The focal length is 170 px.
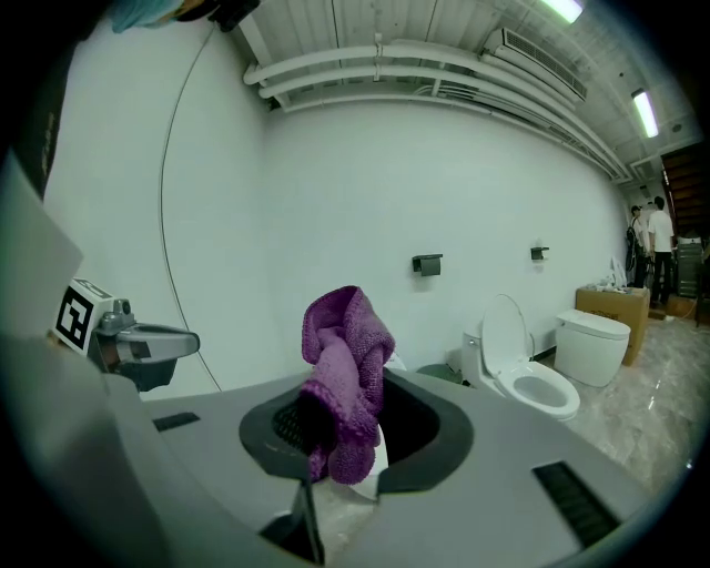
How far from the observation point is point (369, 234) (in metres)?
1.12

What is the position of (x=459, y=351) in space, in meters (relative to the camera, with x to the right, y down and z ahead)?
(0.784, 0.525, 1.106)

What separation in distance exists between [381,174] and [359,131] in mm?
451

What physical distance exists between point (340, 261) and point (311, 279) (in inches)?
9.37

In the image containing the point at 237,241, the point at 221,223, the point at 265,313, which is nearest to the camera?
the point at 221,223

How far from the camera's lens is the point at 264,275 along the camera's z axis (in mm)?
1115

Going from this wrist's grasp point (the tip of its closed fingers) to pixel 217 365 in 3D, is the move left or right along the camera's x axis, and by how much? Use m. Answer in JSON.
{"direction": "left", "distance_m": 0.635}

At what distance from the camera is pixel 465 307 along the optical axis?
1.12 m

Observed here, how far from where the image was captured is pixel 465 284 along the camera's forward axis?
3.650 feet

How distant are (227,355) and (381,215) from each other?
4.058 feet

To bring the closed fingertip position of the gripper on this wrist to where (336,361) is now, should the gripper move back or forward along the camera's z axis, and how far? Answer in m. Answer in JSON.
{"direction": "back", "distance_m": 0.028}

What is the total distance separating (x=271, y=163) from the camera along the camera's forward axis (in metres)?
1.09

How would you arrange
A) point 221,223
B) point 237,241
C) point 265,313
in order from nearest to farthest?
point 221,223, point 237,241, point 265,313

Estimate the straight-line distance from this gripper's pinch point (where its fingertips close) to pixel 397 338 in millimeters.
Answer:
1140

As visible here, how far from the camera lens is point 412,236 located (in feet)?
3.65

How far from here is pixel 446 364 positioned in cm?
111.5

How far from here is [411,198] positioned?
109.8cm

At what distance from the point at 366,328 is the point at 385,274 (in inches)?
41.51

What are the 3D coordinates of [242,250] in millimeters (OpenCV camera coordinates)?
(-701, -197, 901)

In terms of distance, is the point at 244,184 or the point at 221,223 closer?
the point at 221,223

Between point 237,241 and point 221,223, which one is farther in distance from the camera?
point 237,241

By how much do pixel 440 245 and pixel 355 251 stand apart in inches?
24.08

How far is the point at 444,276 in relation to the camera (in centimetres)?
111.6

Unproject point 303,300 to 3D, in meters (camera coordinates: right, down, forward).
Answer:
(-0.381, 0.128, 1.158)

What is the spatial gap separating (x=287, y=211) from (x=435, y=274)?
3.676 ft

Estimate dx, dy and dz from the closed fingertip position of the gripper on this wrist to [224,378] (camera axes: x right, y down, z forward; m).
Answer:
(-0.623, 0.409, 0.502)
